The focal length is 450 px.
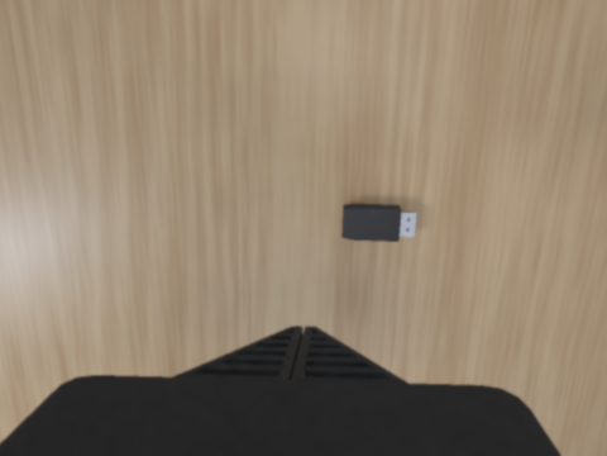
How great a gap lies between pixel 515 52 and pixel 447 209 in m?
0.090

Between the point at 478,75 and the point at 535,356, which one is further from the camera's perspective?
the point at 535,356

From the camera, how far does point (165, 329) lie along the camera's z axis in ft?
0.961

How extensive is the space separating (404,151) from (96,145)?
173 mm

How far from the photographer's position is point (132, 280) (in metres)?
0.285

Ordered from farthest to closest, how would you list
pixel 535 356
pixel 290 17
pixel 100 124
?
pixel 535 356
pixel 100 124
pixel 290 17

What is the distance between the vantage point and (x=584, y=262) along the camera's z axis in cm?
26.3

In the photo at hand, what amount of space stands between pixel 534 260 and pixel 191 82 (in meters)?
0.221

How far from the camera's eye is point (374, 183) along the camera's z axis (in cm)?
25.8

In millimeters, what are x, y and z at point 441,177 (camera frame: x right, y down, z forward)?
(79, -28, 254)

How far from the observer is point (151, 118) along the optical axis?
256mm

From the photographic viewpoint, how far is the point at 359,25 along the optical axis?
235 mm

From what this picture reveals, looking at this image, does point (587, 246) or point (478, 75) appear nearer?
point (478, 75)

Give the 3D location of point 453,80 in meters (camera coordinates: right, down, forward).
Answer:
(0.080, -0.079, 0.239)

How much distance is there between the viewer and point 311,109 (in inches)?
9.78

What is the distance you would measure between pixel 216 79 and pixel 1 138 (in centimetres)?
12.8

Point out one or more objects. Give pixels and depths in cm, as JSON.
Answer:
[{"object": "plug", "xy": [377, 222], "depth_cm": 25.3}]

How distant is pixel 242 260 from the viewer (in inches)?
10.87
